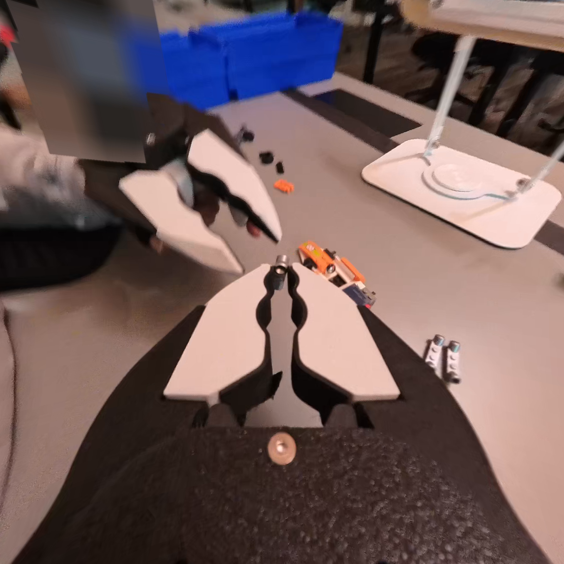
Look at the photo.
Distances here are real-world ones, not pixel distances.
### How far apart, point to point, are the point at column 209, row 213 and the point at column 161, row 303?
I'd say 11 cm.

### How far apart, point to point, are the point at column 397, row 298 and the point at column 212, row 304?
I'd say 21 cm.

### How far apart, point to point, are the point at column 302, row 417 and the point at column 70, row 375?
I'd say 21 cm.

### Less than 8.5 cm between the lens and the point at column 302, row 417?
No

